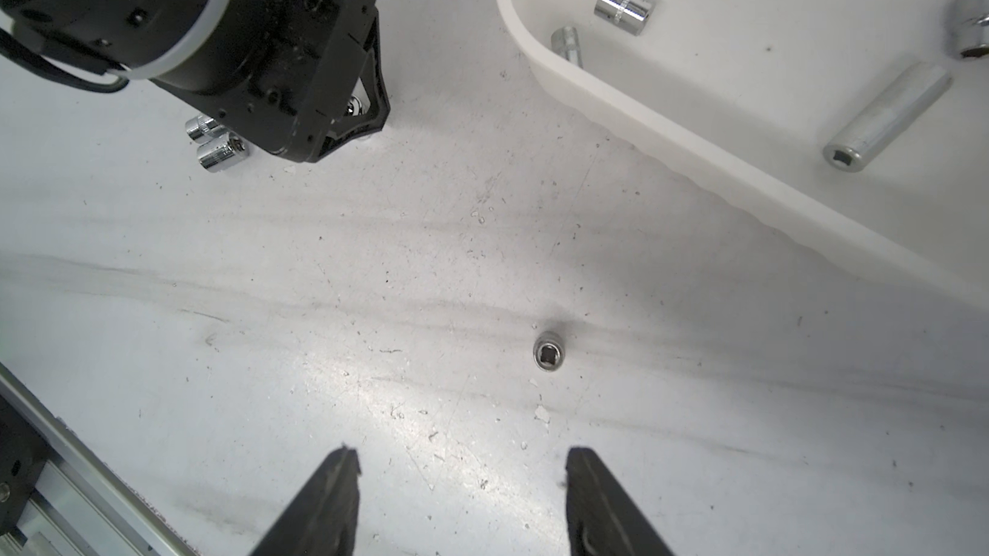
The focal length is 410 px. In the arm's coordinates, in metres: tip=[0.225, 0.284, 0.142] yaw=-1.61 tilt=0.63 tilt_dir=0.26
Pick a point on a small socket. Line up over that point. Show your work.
Small socket: at (549, 355)
Going straight down, the gripper lands at: (515, 373)
Offset right in the image ≈ 0.019 m
Offset up in the image ≈ 0.012 m
Image right, in the arm's axes = (cos(yaw), sin(yaw)) = (cos(-1.61), sin(-1.61)) = (-0.039, -0.999)
Image up, in the arm's axes = (-sin(yaw), cos(yaw)) = (0.999, -0.039)
Move = offset right × image right + offset up × image up = 0.019 × (-0.039, -0.999) + 0.012 × (0.999, -0.039) = (0.011, -0.019) m
Goal = tip + move = (0.225, 0.284) + (0.011, -0.019) = (0.236, 0.265) m
Length of the move = √(0.011² + (-0.019)²) = 0.022 m
Lined up to begin with (within 0.02 m)? 0.022 ≥ 0.02, so no
